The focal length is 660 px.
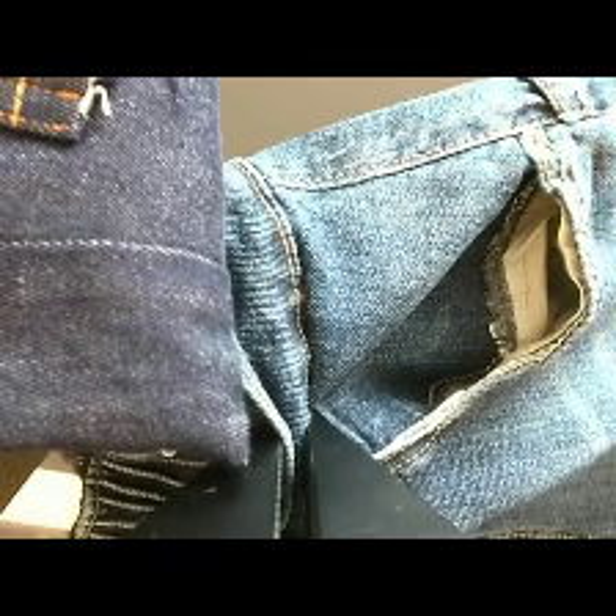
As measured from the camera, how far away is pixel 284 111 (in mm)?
218
